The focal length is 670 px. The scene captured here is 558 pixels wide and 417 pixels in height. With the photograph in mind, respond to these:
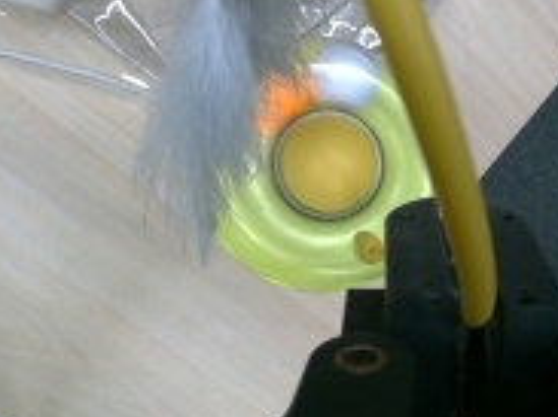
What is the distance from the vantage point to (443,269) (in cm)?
8.7

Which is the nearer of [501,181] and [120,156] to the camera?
[120,156]

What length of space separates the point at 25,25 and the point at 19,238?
0.14 m

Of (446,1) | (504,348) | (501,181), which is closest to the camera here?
(504,348)

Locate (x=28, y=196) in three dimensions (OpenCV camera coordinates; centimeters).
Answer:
(-15.9, -0.8, 46.2)

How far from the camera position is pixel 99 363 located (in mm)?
488

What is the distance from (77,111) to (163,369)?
0.19m

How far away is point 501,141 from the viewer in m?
0.50

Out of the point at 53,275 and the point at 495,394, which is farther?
the point at 53,275

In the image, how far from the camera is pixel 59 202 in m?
0.47

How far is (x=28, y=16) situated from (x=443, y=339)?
425 mm

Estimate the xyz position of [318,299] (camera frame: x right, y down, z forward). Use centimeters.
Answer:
(3.1, 6.9, 50.1)

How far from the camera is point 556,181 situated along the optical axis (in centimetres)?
121.0

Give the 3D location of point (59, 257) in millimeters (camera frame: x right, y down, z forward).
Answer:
(-143, 33, 471)

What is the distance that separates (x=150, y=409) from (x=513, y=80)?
36.5 centimetres

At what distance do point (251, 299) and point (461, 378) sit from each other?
0.42 metres

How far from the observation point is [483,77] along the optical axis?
48.8cm

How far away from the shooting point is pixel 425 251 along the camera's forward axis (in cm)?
9.3

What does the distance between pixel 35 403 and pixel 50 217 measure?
0.13m

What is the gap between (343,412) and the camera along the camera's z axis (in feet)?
0.21

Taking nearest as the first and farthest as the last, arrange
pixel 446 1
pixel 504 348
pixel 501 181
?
pixel 504 348 < pixel 446 1 < pixel 501 181

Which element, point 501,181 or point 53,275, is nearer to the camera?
point 53,275

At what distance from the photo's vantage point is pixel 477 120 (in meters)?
0.49
